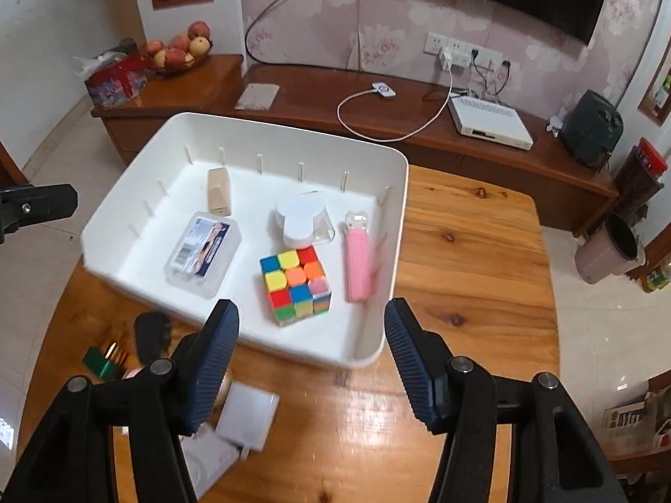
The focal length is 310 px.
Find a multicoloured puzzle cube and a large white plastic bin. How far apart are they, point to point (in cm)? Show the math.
Multicoloured puzzle cube: pixel (298, 288), depth ≈ 26.9 cm
Large white plastic bin: pixel (129, 238), depth ≈ 33.1 cm
Offset across the image ≈ 21.7 cm
Depth offset = 33.1 − 26.9 = 6.2 cm
Straight-line distance = √(offset across the image² + depth offset²) = √(21.7² + 6.2²) = 22.6 cm
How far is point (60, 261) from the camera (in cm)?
100.8
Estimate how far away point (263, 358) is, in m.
0.281
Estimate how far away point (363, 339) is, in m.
0.271
